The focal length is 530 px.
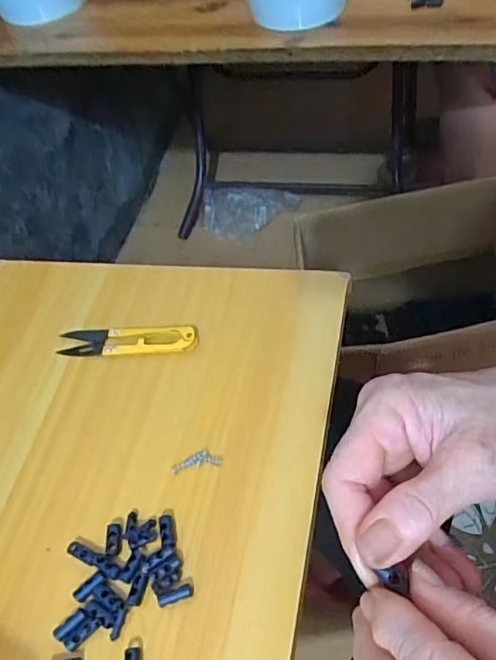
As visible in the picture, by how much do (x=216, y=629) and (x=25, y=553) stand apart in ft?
0.423

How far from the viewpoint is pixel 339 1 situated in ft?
2.944

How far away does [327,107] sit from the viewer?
4.072ft

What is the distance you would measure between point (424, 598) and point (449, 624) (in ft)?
0.041

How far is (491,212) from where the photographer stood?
828mm

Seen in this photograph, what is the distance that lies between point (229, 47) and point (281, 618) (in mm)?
673

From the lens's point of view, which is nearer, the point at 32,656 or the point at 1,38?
the point at 32,656

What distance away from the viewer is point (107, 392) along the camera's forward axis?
400mm

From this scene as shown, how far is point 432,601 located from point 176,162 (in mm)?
1363

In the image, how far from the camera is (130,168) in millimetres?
1323

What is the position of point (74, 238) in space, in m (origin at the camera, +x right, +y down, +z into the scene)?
(-0.320, -0.162, 1.133)

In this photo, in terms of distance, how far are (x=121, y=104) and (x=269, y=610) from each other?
123.3 cm

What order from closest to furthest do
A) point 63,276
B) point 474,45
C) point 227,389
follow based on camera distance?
point 227,389, point 63,276, point 474,45

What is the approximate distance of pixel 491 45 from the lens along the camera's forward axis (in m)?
0.638

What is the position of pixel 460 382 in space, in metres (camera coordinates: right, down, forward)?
(0.091, 0.023, 0.215)

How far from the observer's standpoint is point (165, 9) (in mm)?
835

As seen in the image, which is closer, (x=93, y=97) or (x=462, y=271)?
(x=462, y=271)

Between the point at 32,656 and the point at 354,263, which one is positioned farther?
the point at 354,263

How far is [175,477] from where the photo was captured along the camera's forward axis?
0.340 metres

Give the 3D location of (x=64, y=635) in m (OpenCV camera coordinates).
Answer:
(-0.098, 0.169, 0.287)

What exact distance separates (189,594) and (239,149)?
4.269ft

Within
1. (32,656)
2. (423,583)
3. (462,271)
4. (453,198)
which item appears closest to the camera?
(423,583)

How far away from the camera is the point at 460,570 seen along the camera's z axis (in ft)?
0.683
